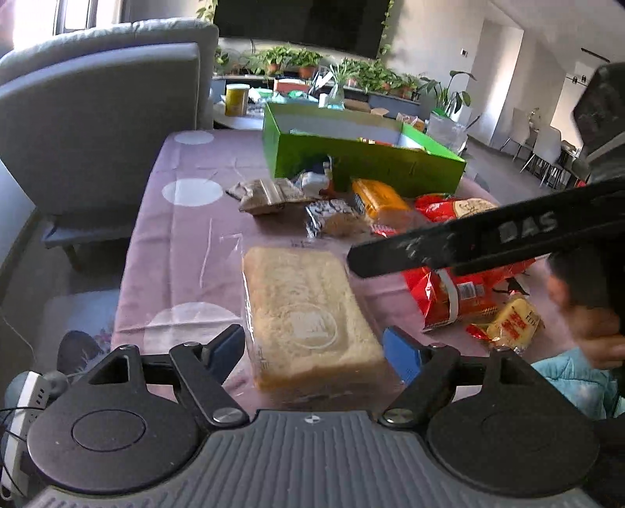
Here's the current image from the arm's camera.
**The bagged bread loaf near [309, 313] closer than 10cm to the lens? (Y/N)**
N

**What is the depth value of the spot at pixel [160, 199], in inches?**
10.9in or so.

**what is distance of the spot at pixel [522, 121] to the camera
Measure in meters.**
Looks like 3.039m.

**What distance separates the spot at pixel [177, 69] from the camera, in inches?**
Its depth is about 15.9in.

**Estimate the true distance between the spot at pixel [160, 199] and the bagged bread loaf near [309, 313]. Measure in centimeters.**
My estimate is 22.0cm.

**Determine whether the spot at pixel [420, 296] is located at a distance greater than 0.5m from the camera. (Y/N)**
N

